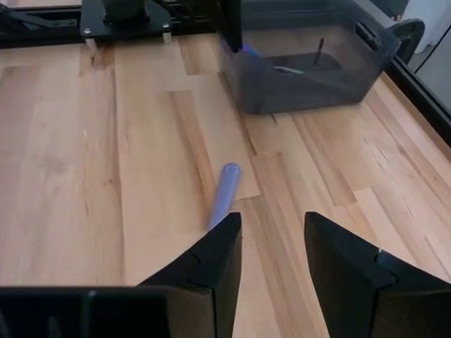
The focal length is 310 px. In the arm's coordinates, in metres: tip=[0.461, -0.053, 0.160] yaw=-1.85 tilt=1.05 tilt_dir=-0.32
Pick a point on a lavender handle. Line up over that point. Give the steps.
Lavender handle: pixel (230, 170)
Spot straight below the gripper: (246, 329)
Error right in the picture ~ -0.018 m
Error up in the picture ~ 0.148 m
Picture right, in the arm's axes = (cos(yaw), sin(yaw)) = (cos(-1.85), sin(-1.85)) = (-0.276, -0.961)
Picture up, in the arm's axes = (-sin(yaw), cos(yaw)) = (0.961, -0.276)
Move = error right * picture right + error up * picture up = -0.018 * (-0.276, -0.961) + 0.148 * (0.961, -0.276) = (0.147, -0.024) m
Target = tip + move = (0.461, -0.053) + (0.147, -0.024) = (0.608, -0.077) m
Distance to move = sqrt(0.147**2 + (-0.024)**2) = 0.149 m
Lined up to begin with (within 0.02 m)? 0.149 >= 0.02, so no
